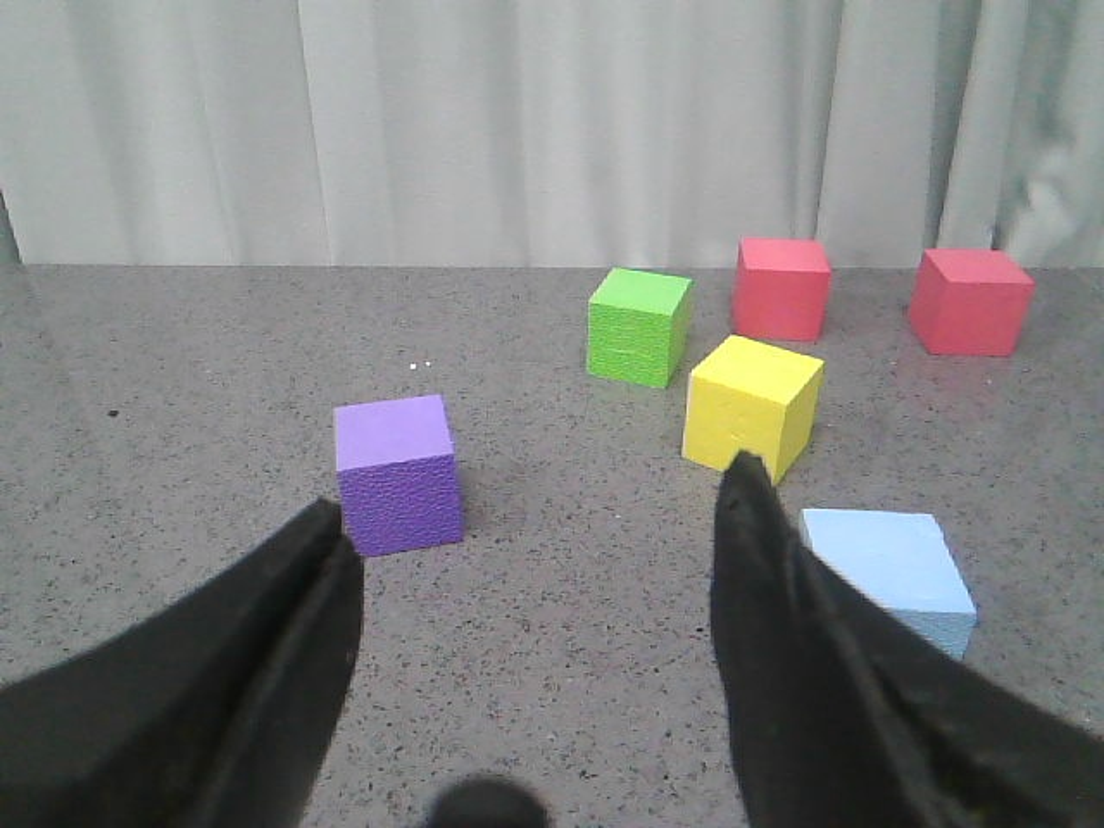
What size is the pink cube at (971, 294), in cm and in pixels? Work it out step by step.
True size ≈ 8.0 cm
Opposite edges: (971, 249), (971, 354)
Apparent size = 354 − 249 = 105 px
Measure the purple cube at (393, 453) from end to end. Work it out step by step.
True size ≈ 8.3 cm
Opposite edges: (386, 400), (407, 548)
Apparent size = √((407 − 386)² + (548 − 400)²) = 149 px
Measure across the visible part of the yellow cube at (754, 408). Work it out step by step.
True size ≈ 8.0 cm
Opposite edges: (689, 395), (813, 421)
Apparent size = √((813 − 689)² + (421 − 395)²) = 127 px
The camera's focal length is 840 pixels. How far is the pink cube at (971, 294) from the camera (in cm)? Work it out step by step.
Depth = focal length × true size / apparent size = 840 × 8.0 / 105 = 64.0 cm
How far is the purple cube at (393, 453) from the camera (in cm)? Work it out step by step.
Depth = focal length × true size / apparent size = 840 × 8.3 / 149 = 46.8 cm
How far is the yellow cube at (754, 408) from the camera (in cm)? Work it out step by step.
Depth = focal length × true size / apparent size = 840 × 8.0 / 127 = 52.9 cm
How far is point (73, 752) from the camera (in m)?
0.061
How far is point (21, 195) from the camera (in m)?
0.764
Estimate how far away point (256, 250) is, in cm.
78.4
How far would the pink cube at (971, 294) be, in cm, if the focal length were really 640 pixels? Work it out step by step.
Depth = focal length × true size / apparent size = 640 × 8.0 / 105 = 48.8 cm
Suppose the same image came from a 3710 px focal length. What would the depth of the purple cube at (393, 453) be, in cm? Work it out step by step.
Depth = focal length × true size / apparent size = 3710 × 8.3 / 149 = 206.7 cm
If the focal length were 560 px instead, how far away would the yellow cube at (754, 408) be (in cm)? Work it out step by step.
Depth = focal length × true size / apparent size = 560 × 8.0 / 127 = 35.3 cm
